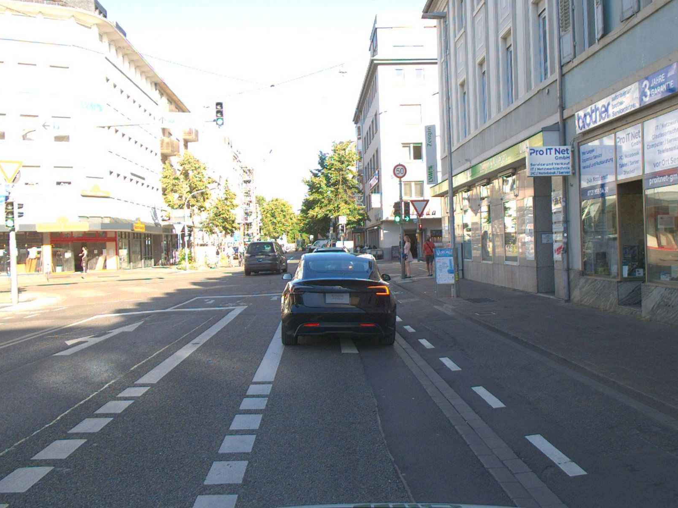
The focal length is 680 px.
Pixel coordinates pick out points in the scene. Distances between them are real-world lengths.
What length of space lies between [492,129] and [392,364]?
13.4m

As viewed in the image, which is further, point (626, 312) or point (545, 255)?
point (545, 255)

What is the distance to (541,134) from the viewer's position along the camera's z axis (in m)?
15.2

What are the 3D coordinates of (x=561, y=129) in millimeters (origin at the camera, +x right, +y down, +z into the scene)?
(4936, -2639, 14937)

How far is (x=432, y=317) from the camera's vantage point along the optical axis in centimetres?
1471

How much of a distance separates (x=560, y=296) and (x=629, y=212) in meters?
2.51

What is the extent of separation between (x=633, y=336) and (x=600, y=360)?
7.42 feet

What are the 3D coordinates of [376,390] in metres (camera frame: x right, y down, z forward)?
(0.42, 1.45, 7.63)

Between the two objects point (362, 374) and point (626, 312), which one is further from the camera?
point (626, 312)

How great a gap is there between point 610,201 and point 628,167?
2455 millimetres

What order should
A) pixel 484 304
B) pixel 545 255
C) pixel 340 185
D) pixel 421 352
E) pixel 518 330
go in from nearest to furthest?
1. pixel 421 352
2. pixel 518 330
3. pixel 484 304
4. pixel 545 255
5. pixel 340 185

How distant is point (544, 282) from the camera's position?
56.7 ft

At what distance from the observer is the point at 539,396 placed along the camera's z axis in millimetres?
6885

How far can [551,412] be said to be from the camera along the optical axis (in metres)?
6.23

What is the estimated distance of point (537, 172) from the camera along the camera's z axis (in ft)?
47.5

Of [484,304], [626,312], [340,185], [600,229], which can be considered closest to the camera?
[626,312]

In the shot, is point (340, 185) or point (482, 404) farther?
point (340, 185)

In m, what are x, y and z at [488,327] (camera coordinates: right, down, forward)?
(2.68, 1.26, 12.13)

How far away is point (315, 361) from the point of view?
961 cm

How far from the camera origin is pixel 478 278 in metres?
23.7

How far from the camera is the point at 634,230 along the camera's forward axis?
47.1 feet

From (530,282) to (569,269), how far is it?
2.92m

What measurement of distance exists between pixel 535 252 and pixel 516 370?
972cm
